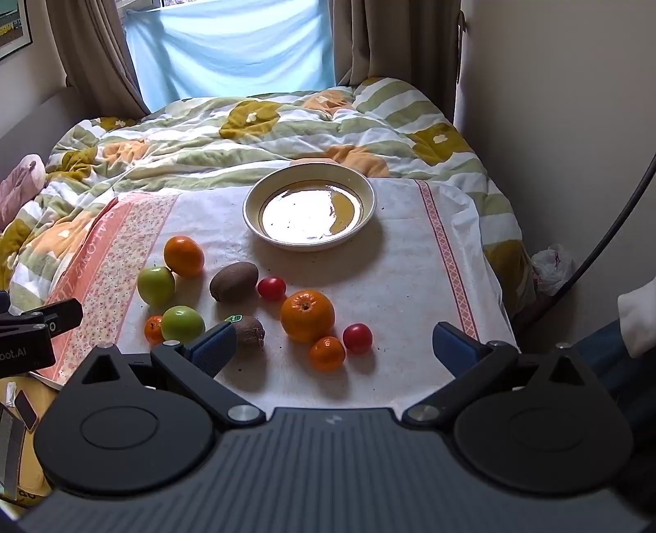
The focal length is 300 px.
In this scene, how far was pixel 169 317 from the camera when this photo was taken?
1.005 ft

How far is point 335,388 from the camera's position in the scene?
0.297 meters

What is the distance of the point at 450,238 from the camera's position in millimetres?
433

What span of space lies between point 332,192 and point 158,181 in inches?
29.59

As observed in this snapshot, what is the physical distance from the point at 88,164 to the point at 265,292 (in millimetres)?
1188

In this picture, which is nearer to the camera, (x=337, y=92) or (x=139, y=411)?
(x=139, y=411)

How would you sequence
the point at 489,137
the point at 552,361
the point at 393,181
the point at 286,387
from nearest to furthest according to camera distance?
the point at 552,361
the point at 286,387
the point at 393,181
the point at 489,137

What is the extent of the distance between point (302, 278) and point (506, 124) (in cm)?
102.4

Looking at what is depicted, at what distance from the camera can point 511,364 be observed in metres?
0.071

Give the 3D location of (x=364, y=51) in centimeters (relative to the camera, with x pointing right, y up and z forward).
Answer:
(14.1, 86.9, 111.5)

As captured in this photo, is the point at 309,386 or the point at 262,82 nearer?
the point at 309,386

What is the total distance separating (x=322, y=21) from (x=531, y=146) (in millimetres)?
1178

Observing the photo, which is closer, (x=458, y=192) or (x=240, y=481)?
(x=240, y=481)

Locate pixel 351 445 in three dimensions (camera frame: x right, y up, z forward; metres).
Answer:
(0.004, -0.035, 0.048)

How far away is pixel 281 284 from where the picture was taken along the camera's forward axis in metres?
0.367

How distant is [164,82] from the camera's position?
139.3cm

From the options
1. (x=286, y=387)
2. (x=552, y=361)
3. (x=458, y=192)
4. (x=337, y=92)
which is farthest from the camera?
(x=337, y=92)

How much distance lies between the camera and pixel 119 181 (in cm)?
94.0

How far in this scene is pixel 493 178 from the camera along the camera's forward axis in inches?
44.02

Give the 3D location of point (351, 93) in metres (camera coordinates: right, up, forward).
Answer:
(0.091, 0.731, 1.275)

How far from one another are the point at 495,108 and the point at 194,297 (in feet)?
4.007

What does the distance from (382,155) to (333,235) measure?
54.1 cm

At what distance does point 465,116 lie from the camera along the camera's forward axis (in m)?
1.275
